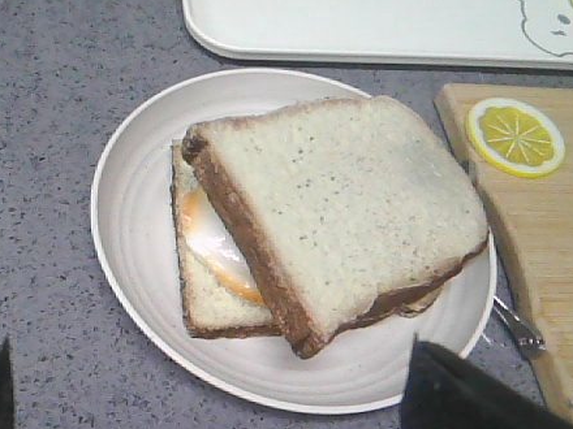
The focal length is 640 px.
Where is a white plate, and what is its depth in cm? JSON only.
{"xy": [358, 373], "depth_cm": 29.1}
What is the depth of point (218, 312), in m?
0.284
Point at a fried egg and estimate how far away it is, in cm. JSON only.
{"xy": [214, 247], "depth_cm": 29.5}
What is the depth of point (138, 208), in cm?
32.3
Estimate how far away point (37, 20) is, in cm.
39.5
